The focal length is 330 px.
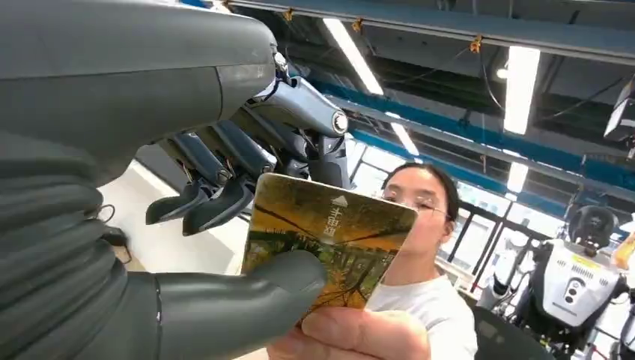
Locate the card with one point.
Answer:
[337,232]

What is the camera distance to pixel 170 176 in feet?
1.453
